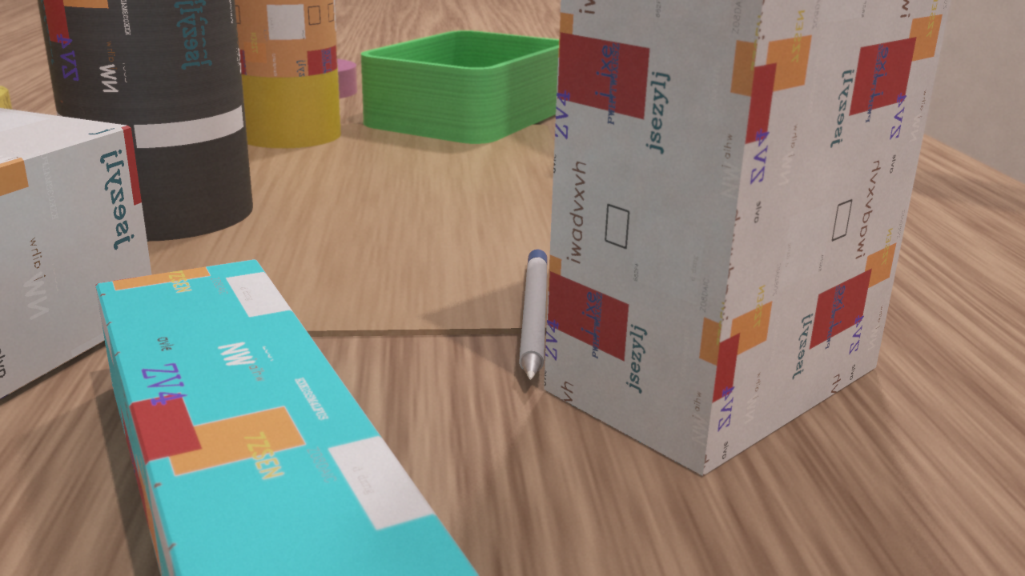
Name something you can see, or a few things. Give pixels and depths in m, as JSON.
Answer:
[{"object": "tray", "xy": [460, 90], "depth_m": 0.537}]

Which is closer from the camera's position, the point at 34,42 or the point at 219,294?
the point at 219,294

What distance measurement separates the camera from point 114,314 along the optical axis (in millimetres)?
251

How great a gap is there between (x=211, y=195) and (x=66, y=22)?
0.085m

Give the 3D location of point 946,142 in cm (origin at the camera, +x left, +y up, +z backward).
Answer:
(-144.0, 48.4, -310.2)

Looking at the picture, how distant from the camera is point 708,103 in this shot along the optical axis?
217mm

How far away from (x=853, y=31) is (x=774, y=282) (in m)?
0.065

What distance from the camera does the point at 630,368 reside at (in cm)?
25.8

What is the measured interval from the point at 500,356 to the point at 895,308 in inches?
6.11

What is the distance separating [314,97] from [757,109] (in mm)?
361

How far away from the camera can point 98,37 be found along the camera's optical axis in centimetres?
35.7

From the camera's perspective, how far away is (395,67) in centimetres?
55.2

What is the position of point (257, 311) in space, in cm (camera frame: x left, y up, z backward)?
(7.0, -0.6, -25.5)

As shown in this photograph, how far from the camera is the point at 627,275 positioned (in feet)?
0.820

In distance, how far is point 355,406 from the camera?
21.1cm

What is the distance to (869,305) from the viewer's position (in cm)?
28.8

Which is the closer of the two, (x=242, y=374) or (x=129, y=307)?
(x=242, y=374)

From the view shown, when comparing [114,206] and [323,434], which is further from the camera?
[114,206]
